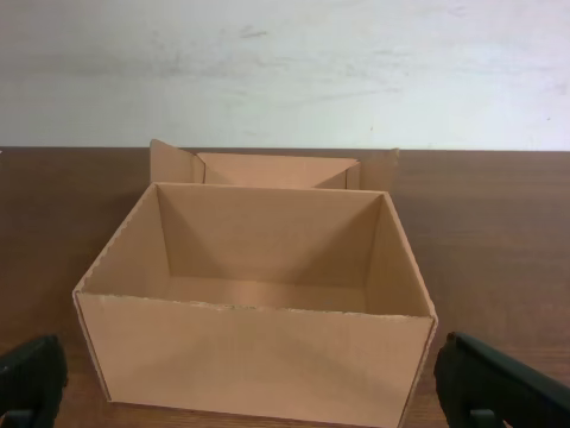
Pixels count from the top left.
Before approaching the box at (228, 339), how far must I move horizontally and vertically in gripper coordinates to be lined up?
Left by 16 mm, down by 86 mm

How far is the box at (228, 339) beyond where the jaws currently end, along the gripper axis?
Roughly 93 mm

